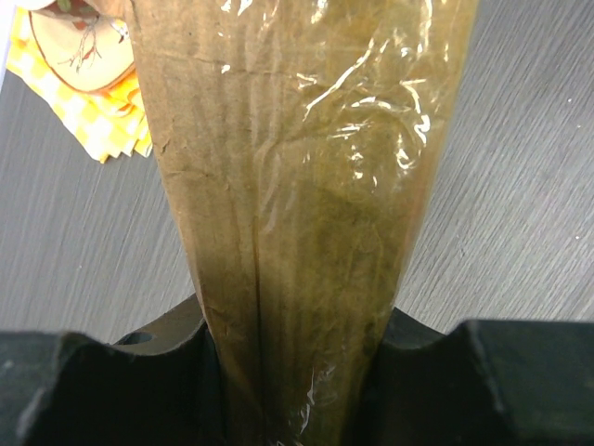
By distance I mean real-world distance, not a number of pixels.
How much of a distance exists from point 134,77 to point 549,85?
1.164 feet

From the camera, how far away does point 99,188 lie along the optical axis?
417 millimetres

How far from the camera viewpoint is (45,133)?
0.45 m

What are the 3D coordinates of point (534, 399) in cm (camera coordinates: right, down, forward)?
(2.1, 1.6, 3.3)

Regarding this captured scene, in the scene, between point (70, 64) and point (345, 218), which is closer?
point (345, 218)

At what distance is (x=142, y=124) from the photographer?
379mm

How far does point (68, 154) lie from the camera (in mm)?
433

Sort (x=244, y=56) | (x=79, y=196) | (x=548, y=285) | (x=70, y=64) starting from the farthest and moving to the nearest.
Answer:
1. (x=79, y=196)
2. (x=70, y=64)
3. (x=548, y=285)
4. (x=244, y=56)

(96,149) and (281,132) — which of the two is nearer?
(281,132)

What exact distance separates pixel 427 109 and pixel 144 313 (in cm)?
40.9

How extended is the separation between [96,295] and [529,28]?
1.606ft

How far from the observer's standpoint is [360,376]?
0.08 metres

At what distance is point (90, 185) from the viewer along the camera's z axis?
422 mm

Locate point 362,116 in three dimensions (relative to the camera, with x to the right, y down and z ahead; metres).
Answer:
(0.011, -0.018, 0.061)

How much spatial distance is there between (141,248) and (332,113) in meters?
0.38

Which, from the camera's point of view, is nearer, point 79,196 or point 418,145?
point 418,145

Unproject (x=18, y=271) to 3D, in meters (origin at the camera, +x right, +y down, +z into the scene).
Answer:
(-0.376, 0.063, 0.485)

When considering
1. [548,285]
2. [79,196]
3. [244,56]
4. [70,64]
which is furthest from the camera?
[79,196]

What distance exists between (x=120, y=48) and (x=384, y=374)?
1.360ft

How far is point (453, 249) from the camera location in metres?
0.28

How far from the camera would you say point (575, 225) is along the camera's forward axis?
0.25 m

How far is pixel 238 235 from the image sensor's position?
6.9 centimetres

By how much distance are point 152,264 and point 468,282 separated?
1.015 ft
